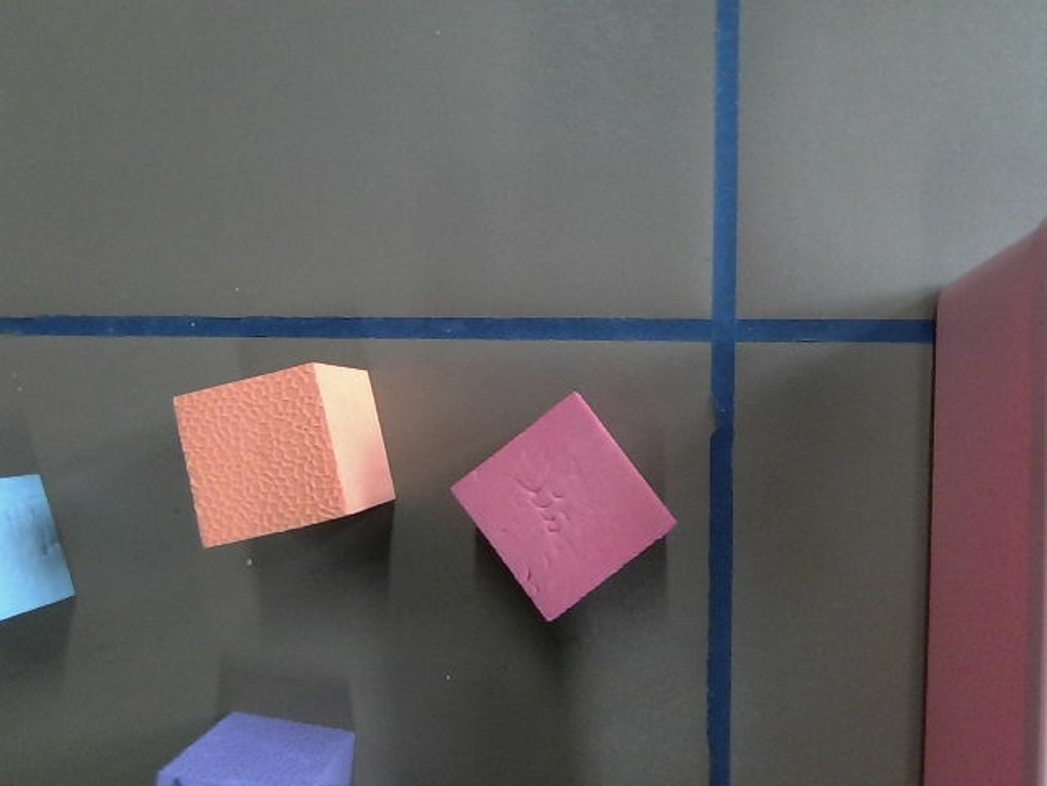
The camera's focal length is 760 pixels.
I'm about to grab the orange cube seen at (x=282, y=446). How wide is it, in inches? Roughly is fine. Tell me briefly.
3 inches
the depth at the orange cube seen at (x=282, y=446), in inches? Roughly is fine. Tell me briefly.
Approximately 11 inches.
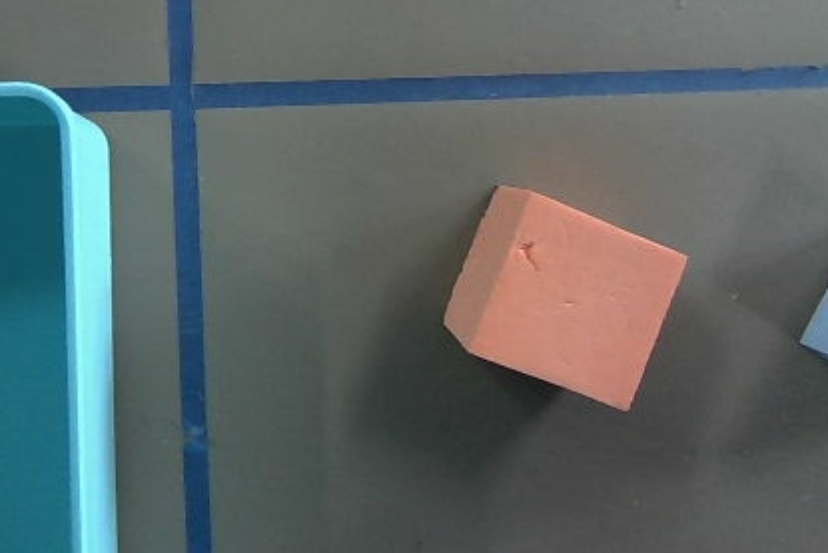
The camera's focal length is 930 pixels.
the depth at the orange cube seen at (x=561, y=296), in inches? Roughly is fine. Tell me briefly.
Approximately 13 inches.
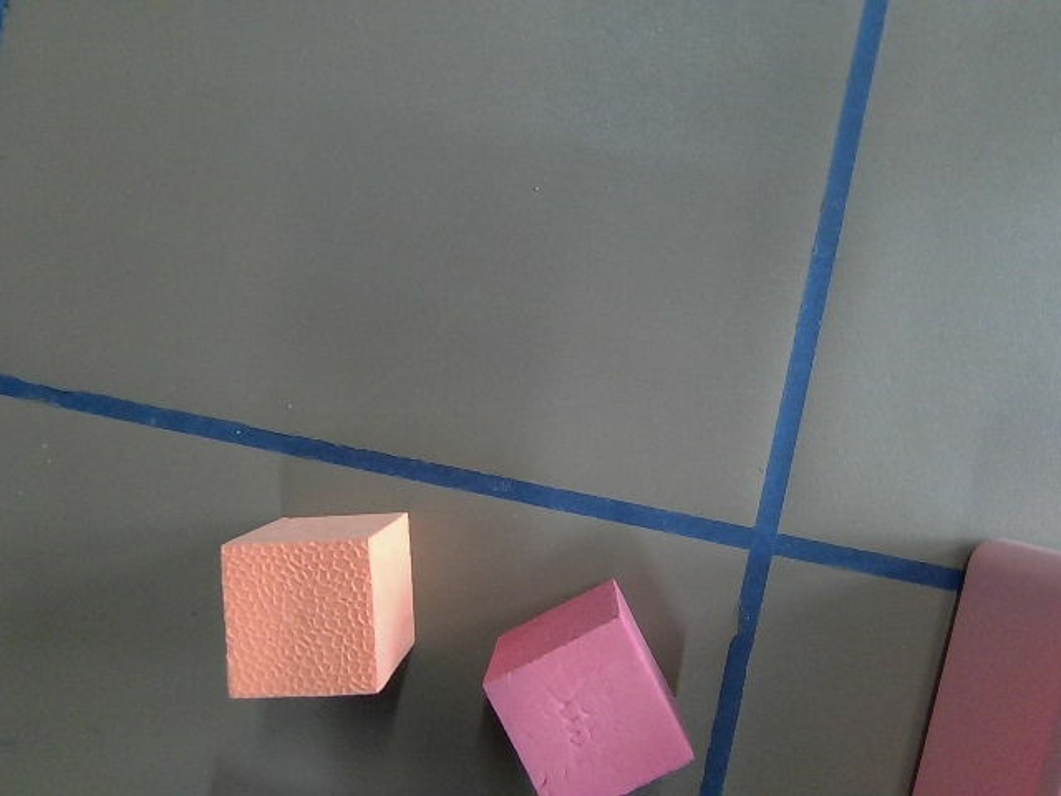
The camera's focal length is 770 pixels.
the depth at the orange cube seen at (x=319, y=587), in inches? Roughly is fine. Tell me briefly.
Approximately 12 inches.
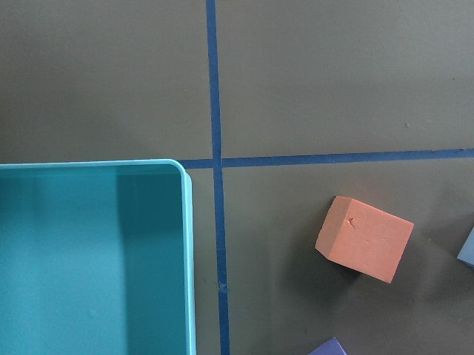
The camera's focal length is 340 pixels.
the depth at the orange cube seen at (x=361, y=237), in inches? Roughly is fine. Tell me briefly.
Approximately 12 inches.
